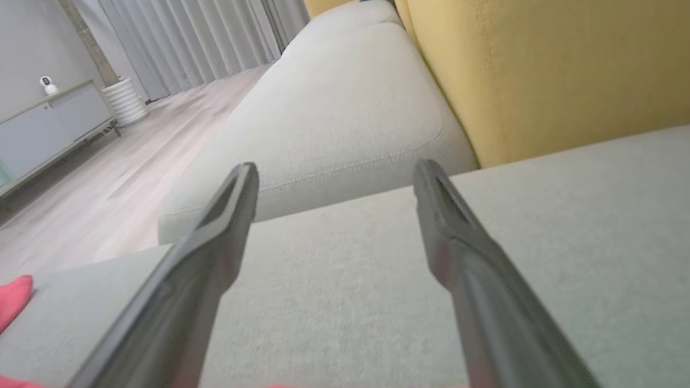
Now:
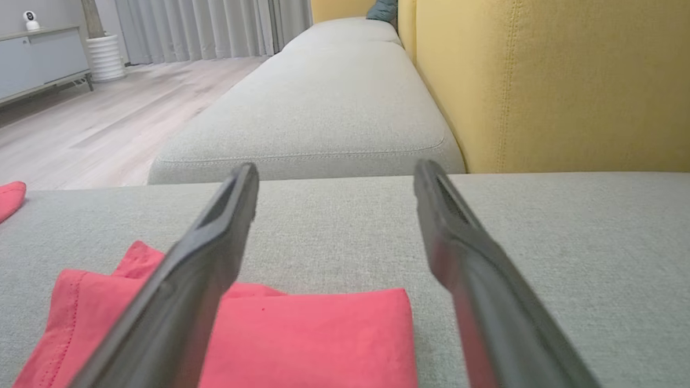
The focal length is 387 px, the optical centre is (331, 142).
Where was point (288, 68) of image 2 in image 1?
[282, 79]
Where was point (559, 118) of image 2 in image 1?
[556, 87]
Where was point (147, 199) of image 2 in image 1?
[137, 274]
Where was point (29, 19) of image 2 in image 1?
[46, 84]
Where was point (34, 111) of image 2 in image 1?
[72, 169]
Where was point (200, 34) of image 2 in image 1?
[207, 56]
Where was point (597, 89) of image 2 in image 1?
[592, 46]
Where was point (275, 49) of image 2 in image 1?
[280, 52]
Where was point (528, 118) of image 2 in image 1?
[521, 94]
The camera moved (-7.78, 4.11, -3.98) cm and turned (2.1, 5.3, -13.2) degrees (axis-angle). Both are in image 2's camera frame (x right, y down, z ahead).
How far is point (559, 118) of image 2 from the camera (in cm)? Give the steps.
In image 1: (556, 87)
Lens distortion: small
Corrected for the turn = (556, 87) rotated by (-2.1, -5.3, 13.2) degrees = (515, 150)
Shift in x = 515 - 559 = -44 px
Pixels from centre = 515 - 331 = 184 px
Depth = (focal length * move right - pixels from centre * move ahead) / shift = (387 * (-7.78) - 184 * (-3.98)) / (-44) = (-3010.86 - (-732.32)) / (-44) = -2278.54 / (-44) = 51.8 cm
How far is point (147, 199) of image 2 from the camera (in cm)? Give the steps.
In image 1: (137, 274)
Lens distortion: small
Corrected for the turn = (137, 274) rotated by (-2.1, -5.3, 13.2) degrees = (58, 242)
Shift in x = 58 - 147 = -89 px
Pixels from centre = 58 - 331 = -273 px
Depth = (focal length * move right - pixels from centre * move ahead) / shift = (387 * (-7.78) - (-273) * (-3.98)) / (-89) = (-3010.86 - 1086.54) / (-89) = -4097.4 / (-89) = 46.0 cm
